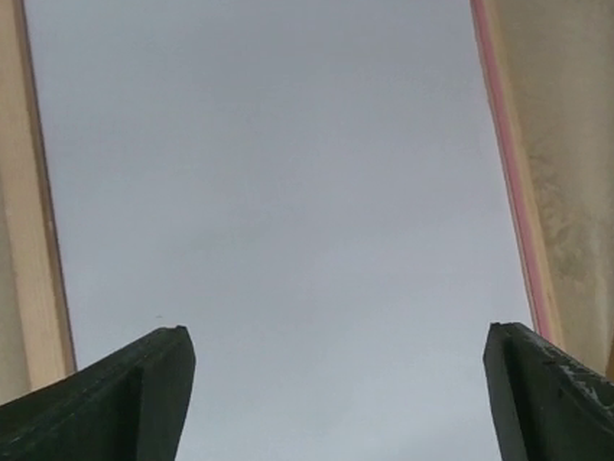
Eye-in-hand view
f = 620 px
The depth at point (288,307) is 36.2 cm.
The direct distance between point (545,140) and point (44,227) works out to 36.4 cm.
Point (96,314) appears at a camera distance of 31.9 cm.
When point (259,2) and point (44,227) are compared by distance to the camera, the closer is point (44,227).
distance from point (28,220) to point (259,2) is roughly 18.5 cm
Seen from the camera, point (545,140) lies at a depth of 47.9 cm.
